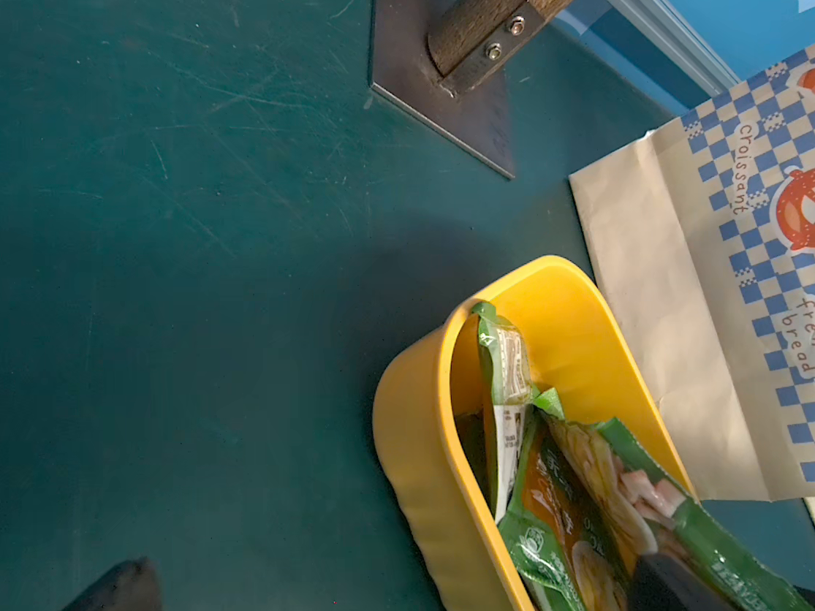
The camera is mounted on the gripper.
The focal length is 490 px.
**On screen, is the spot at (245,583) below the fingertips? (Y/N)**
Y

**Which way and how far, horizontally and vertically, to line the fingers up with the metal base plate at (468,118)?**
5 cm to the right, 2 cm up

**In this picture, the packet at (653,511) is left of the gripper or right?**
right

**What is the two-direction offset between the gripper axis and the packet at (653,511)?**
11 cm to the right, 8 cm down

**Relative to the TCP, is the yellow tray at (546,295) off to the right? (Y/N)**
Y

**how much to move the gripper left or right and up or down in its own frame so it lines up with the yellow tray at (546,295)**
8 cm to the right, 4 cm down

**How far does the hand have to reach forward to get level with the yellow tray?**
17 cm

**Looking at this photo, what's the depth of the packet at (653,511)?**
20 cm

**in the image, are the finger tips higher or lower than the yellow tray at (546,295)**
lower

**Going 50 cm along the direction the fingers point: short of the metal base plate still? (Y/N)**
N

